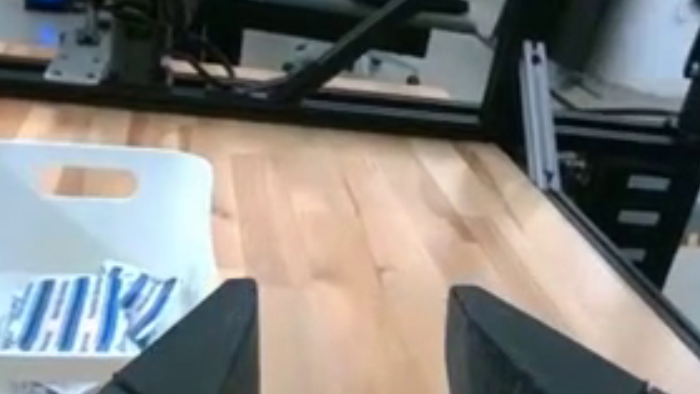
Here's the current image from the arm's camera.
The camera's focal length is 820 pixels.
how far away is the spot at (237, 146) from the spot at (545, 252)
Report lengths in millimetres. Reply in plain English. In the real scene, the spot at (545, 252) and the spot at (237, 146) are separated by 263 millimeters, point to point.
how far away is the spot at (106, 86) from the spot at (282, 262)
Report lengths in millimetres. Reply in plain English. In the real scene, the spot at (282, 262) and the spot at (106, 86) are separated by 312 millimeters, point to point.
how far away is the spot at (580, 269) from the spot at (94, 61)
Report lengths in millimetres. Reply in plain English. In the real scene, the spot at (94, 61) and the spot at (580, 269) are separated by 487 millimeters, point to point.
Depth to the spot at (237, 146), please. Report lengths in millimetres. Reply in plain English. The distance from the camera to the spot at (237, 146) is 681 millimeters.
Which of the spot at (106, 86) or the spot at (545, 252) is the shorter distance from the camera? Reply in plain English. Of the spot at (106, 86) and the spot at (545, 252), the lower depth value goes to the spot at (545, 252).
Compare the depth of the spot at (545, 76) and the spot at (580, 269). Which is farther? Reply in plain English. In this photo, of the spot at (545, 76) and the spot at (580, 269), the more distant one is the spot at (545, 76).
